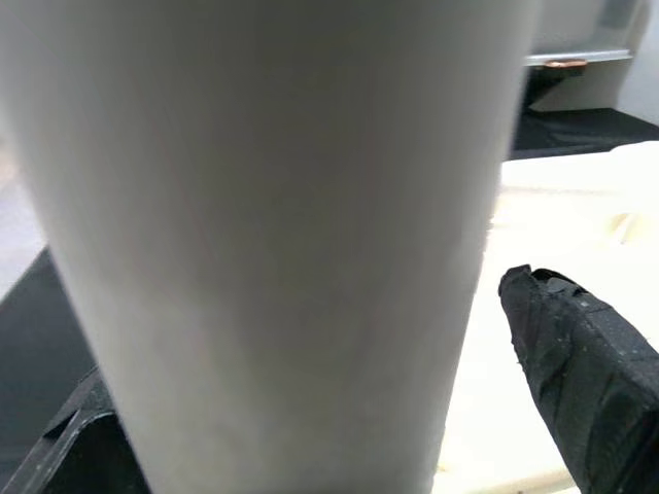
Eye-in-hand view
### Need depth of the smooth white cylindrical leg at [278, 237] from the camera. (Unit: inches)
It's roughly 1.8 inches from the lens.

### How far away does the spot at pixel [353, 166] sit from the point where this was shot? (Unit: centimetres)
Close to 5.0 centimetres.

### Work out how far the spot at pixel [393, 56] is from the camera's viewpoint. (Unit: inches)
1.9 inches, roughly.

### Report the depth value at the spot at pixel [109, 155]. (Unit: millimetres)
Depth: 53 millimetres.

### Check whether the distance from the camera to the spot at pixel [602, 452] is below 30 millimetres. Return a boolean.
False

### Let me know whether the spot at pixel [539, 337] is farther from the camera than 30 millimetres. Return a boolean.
True

